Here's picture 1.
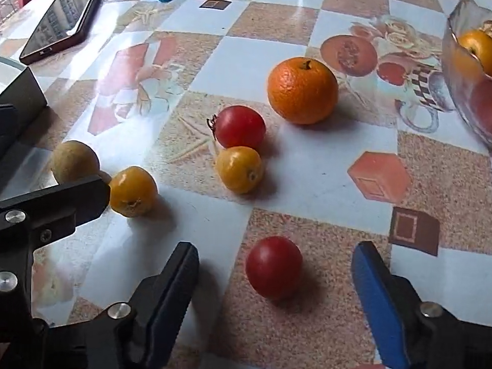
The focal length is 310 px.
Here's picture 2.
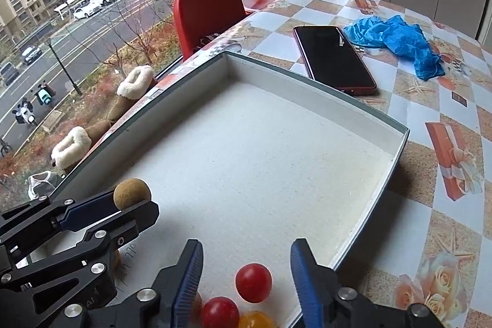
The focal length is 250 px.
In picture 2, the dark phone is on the right.
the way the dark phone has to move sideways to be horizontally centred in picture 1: right.
